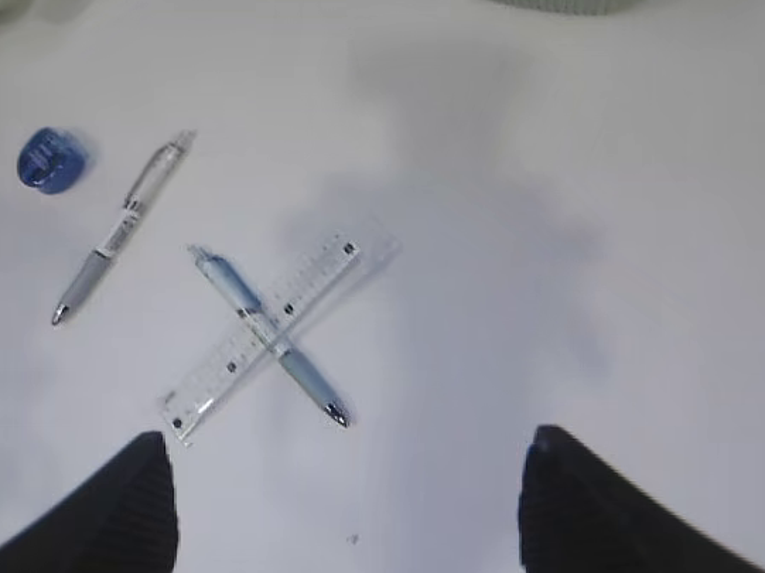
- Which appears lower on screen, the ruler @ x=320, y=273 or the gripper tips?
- the gripper tips
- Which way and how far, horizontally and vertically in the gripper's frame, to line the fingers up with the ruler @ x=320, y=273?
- left 0.8 centimetres and down 7.4 centimetres
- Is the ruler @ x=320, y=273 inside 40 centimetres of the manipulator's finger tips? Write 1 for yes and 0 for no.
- 1
